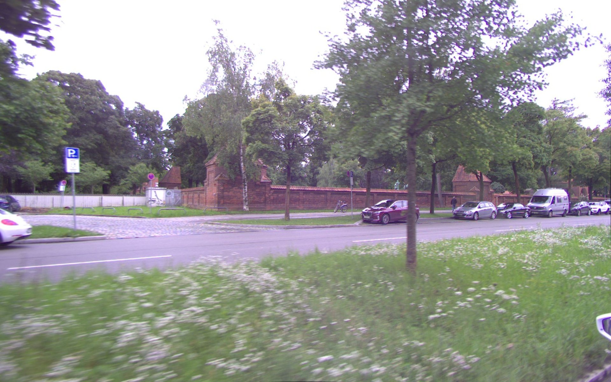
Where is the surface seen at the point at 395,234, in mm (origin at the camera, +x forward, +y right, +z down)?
(13257, 3692, 1665)

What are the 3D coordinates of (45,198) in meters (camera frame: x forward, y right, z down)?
(36.62, -30.64, 0.57)

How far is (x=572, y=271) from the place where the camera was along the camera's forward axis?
16.2 feet

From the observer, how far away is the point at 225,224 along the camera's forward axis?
17.1 metres

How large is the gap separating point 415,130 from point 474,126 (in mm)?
865

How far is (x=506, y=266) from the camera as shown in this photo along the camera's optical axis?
5082mm

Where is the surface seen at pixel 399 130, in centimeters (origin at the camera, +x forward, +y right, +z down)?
(340, 99, -66)

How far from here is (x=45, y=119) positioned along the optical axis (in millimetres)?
12686

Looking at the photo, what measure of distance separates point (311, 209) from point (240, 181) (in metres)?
6.61

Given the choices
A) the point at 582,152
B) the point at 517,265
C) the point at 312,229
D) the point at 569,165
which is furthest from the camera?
the point at 582,152

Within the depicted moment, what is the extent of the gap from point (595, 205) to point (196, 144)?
58.1 meters

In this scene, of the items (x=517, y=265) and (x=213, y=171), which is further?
(x=213, y=171)

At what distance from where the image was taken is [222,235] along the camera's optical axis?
1317cm

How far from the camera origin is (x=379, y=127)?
4.52m

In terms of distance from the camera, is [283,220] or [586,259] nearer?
[586,259]

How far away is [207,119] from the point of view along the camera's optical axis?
23.9 metres

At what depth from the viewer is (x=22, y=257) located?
7994 millimetres

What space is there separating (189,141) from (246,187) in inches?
1298

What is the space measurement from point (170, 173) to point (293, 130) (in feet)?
168

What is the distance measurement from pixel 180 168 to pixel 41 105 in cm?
5849

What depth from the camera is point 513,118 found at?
513cm

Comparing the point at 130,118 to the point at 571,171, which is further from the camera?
the point at 130,118

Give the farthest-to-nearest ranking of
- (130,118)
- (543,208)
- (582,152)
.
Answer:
(130,118)
(582,152)
(543,208)
